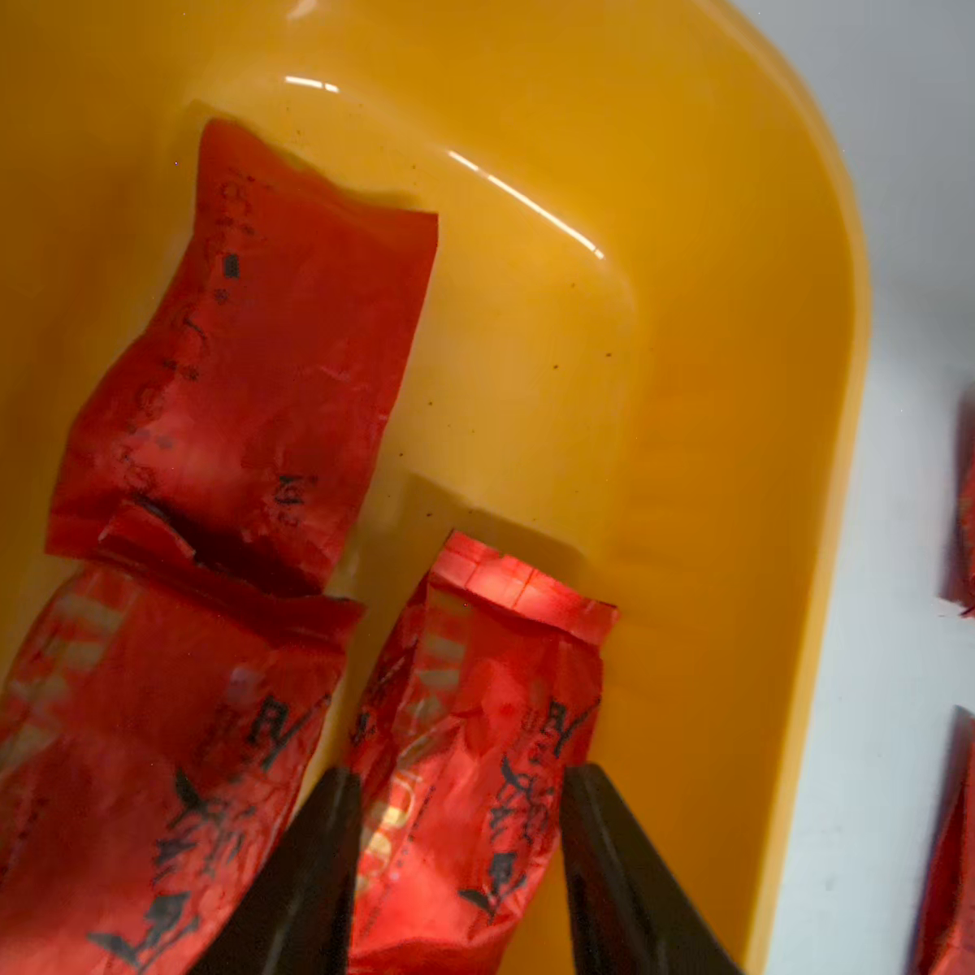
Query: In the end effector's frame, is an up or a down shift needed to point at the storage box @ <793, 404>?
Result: Up.
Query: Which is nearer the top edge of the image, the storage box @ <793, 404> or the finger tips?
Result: The storage box @ <793, 404>.
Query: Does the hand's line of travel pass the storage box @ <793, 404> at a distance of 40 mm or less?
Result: No.
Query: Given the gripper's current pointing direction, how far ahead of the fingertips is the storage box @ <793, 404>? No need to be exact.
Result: ~2 in.
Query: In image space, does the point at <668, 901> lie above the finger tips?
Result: No.
